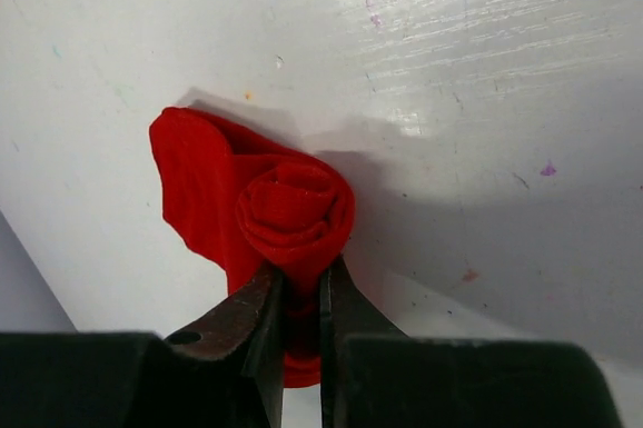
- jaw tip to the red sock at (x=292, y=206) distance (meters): 0.03
